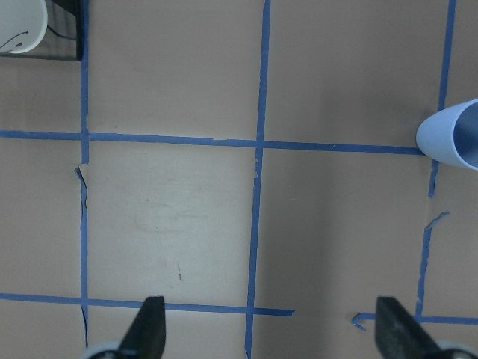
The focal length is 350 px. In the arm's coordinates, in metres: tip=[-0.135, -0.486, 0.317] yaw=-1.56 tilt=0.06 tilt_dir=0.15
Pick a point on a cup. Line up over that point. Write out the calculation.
Cup: pixel (447, 136)
Where the gripper would land: (253, 208)
Error right in the picture ≈ 0.212 m
Error up in the picture ≈ 0.089 m
Picture right, in the arm's axes = (cos(yaw), sin(yaw)) = (cos(-1.56), sin(-1.56)) = (0.011, -1.000)
Picture up, in the arm's axes = (-sin(yaw), cos(yaw)) = (1.000, 0.011)
Move = error right × picture right + error up × picture up = 0.212 × (0.011, -1.000) + 0.089 × (1.000, 0.011) = (0.091, -0.211) m
New position = tip + move = (-0.135, -0.486) + (0.091, -0.211) = (-0.044, -0.697) m
Length of the move = √(0.091² + (-0.211)²) = 0.230 m
Lined up before moving (within 0.02 m)? 0.230 ≥ 0.02, so no
